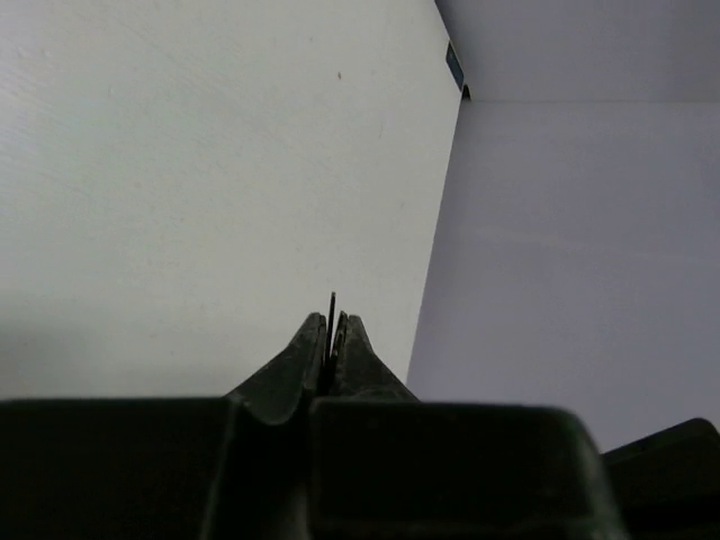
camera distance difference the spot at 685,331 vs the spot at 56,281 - 16 inches.
